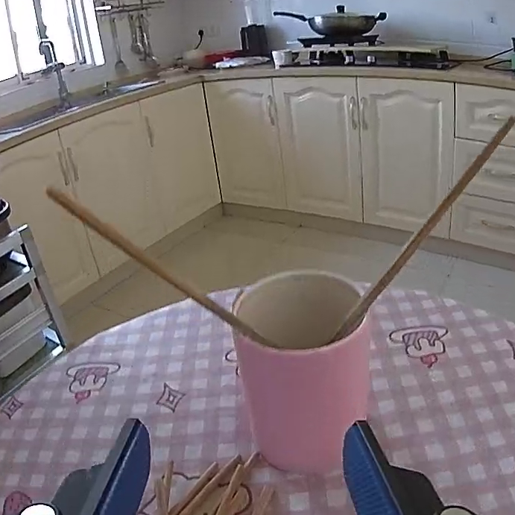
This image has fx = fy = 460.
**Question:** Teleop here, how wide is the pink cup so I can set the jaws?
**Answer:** Roughly 7.5cm.

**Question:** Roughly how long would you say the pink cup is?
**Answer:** Roughly 13.0cm.

